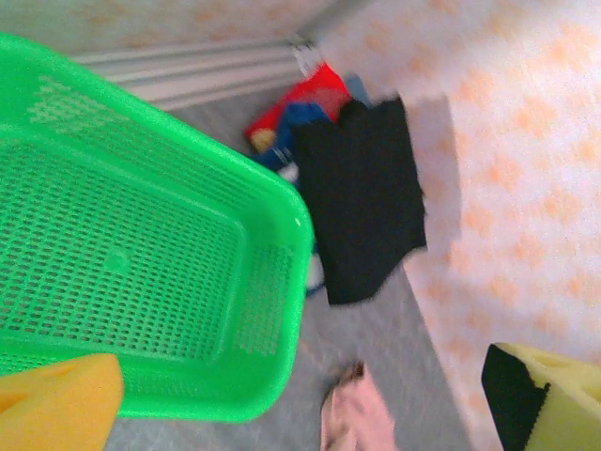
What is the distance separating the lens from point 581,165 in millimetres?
523

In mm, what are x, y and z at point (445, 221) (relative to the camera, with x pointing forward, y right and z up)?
(691, 281, 10)

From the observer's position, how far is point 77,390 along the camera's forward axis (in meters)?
0.073

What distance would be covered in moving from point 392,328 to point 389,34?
52.5 centimetres

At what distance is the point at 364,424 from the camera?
1.979 ft

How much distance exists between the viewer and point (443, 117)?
2.025ft

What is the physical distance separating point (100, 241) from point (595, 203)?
25.89 inches

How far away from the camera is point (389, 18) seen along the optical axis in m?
0.609

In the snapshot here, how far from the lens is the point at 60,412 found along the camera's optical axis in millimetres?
68

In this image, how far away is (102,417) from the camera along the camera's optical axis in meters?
0.082

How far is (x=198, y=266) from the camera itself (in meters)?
0.453

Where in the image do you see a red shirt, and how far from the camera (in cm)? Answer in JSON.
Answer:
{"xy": [319, 89], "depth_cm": 54.3}

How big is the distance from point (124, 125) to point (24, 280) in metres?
0.170

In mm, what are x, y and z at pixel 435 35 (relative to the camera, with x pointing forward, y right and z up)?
(575, 219, 300)

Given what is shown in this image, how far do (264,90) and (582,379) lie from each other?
1.931 ft

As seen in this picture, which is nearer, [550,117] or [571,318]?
[550,117]

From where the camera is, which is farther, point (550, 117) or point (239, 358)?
point (550, 117)

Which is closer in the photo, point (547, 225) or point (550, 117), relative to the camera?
point (550, 117)
